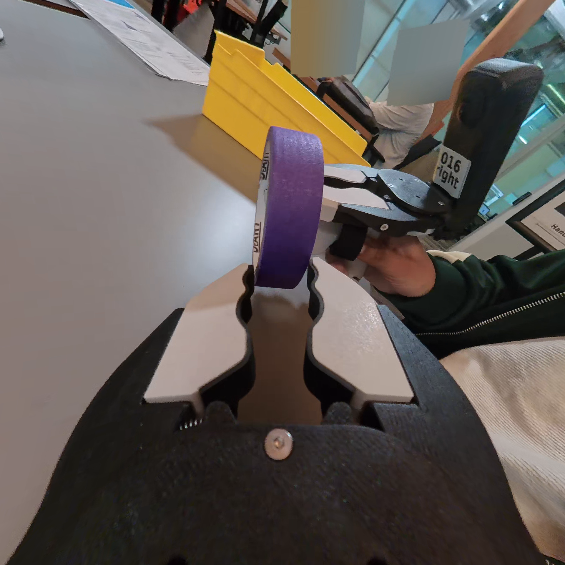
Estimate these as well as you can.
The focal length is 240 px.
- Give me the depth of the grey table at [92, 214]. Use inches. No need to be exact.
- 7 inches
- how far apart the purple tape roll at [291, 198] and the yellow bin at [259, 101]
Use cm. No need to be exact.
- 33 centimeters
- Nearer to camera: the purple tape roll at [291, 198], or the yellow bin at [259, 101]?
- the purple tape roll
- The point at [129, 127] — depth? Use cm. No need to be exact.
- 26 centimeters
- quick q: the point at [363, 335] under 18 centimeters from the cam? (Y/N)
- Y
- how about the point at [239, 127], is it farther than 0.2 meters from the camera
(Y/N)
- Y
